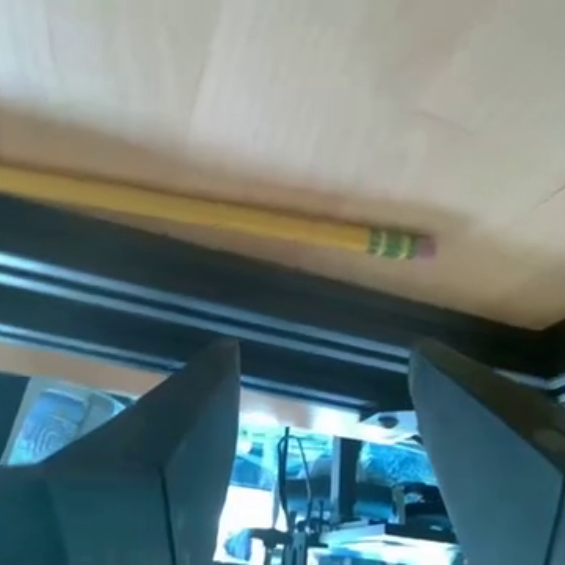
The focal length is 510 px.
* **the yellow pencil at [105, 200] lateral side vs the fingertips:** left
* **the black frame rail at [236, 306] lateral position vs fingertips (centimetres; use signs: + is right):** -2.0
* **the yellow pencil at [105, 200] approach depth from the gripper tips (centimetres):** 4.4
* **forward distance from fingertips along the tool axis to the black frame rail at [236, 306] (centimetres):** 5.4
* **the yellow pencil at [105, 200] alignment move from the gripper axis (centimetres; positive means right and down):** -5.5, -2.8
